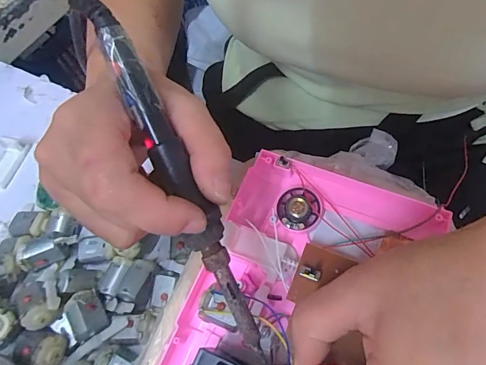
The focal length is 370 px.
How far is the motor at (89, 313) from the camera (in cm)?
23.4
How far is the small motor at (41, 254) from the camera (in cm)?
25.1
